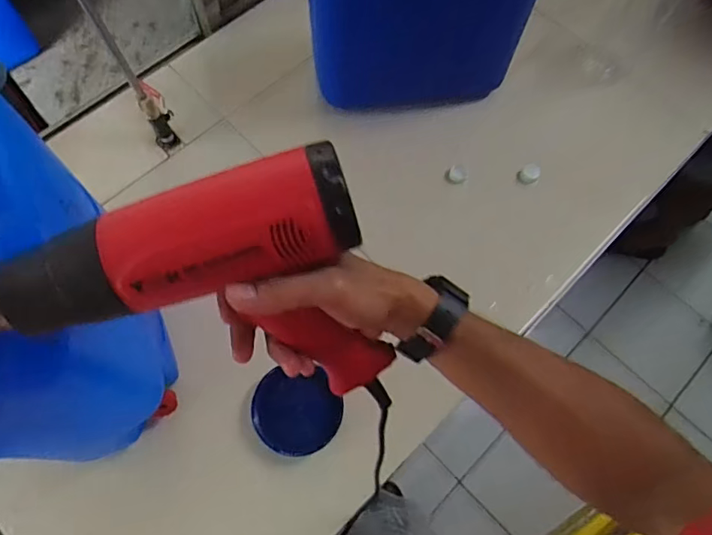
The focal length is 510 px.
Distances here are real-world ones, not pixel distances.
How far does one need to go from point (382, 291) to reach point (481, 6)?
1.979 ft

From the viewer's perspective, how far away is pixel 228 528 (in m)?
0.648

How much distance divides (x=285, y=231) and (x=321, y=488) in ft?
1.582

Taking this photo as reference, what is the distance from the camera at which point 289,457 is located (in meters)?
0.667

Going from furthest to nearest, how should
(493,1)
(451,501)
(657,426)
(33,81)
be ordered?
(33,81) > (451,501) > (493,1) > (657,426)

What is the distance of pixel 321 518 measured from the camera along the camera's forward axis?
65.3cm

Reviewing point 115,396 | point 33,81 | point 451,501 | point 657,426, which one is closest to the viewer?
point 657,426

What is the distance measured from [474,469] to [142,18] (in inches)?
86.46

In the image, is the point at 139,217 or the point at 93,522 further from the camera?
the point at 93,522

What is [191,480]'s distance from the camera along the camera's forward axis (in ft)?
2.183

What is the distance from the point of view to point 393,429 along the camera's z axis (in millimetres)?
706

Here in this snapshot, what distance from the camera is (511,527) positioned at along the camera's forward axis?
133.3cm

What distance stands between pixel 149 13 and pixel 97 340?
2.103 metres

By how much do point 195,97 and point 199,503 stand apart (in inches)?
25.66

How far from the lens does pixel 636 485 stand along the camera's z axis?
13.48 inches

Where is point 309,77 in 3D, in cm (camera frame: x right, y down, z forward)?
(-8.6, -35.0, 93.7)

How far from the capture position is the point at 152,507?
657mm

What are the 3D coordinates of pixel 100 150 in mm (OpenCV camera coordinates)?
(-434, -198, 864)

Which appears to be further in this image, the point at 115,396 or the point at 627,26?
the point at 627,26

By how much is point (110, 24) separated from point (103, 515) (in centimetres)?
219.0

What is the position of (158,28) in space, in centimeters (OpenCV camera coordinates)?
(-84.7, -102.0, 217.7)

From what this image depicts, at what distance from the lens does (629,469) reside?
1.130 feet

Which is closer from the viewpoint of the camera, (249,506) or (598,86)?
(249,506)
